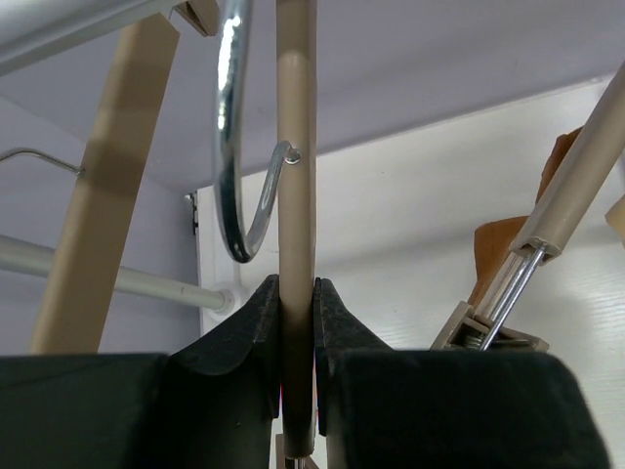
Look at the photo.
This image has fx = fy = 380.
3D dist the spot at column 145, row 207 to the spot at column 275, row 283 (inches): 19.0
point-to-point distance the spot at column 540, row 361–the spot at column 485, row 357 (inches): 0.2
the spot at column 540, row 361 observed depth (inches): 1.3
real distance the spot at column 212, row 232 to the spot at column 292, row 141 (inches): 19.0
